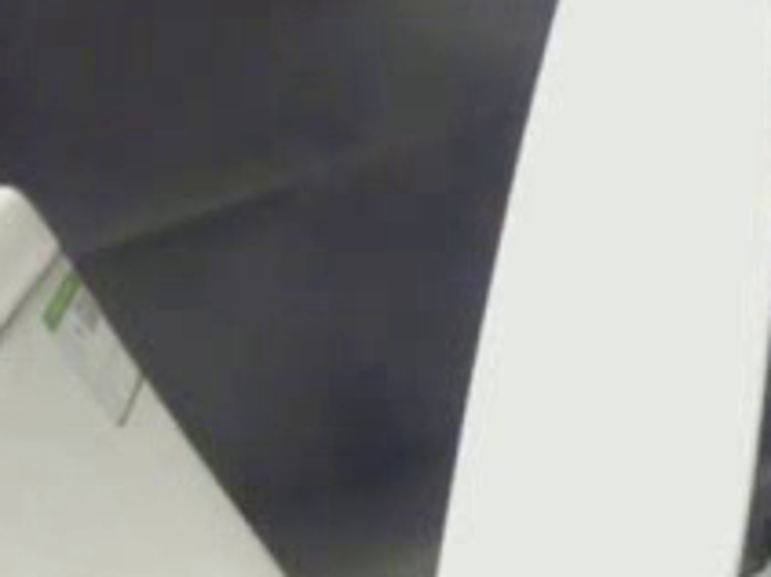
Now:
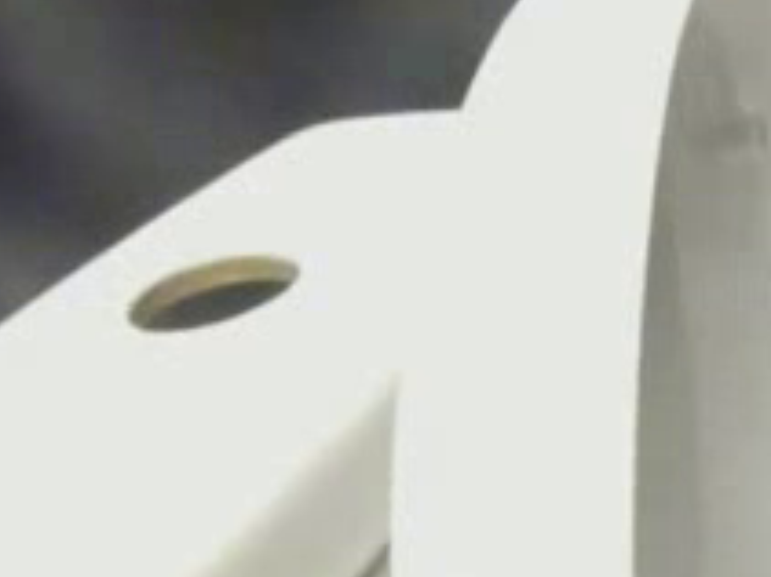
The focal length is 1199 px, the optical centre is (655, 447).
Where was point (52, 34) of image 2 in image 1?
out of view
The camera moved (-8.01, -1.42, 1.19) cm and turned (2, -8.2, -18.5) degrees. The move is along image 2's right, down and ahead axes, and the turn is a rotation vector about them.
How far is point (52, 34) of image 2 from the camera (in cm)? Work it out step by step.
Match in image 1: out of view, so can't triangulate
Estimated depth ≈ 82.0 cm
